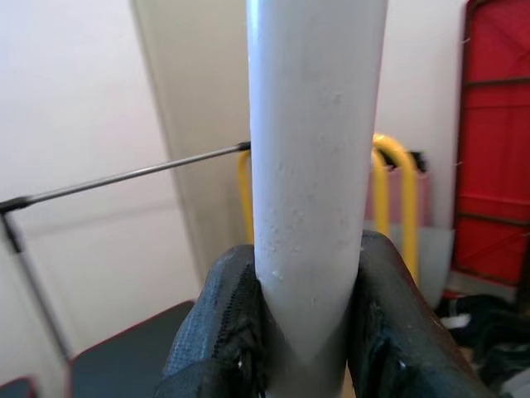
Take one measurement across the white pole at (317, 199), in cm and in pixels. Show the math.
Actual size ≈ 2.2 cm
Edges: (253, 199), (364, 199)
Apparent size = 364 - 253 = 111 px
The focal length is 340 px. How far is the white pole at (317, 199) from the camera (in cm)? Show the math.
Distance = focal length · actual size / apparent size = 340 · 2.2 / 111 = 6.7 cm
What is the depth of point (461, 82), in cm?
92.9
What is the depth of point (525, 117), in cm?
85.7
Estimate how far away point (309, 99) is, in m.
0.066
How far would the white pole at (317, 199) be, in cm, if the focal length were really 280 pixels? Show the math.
Distance = focal length · actual size / apparent size = 280 · 2.2 / 111 = 5.5 cm
